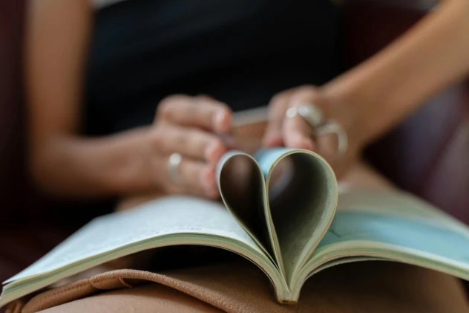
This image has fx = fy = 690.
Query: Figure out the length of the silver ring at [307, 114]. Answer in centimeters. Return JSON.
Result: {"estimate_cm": 2.3}
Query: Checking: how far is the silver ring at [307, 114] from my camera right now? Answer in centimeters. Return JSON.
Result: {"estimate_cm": 43.8}
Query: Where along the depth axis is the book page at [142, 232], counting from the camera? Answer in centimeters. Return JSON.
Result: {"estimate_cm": 34.9}
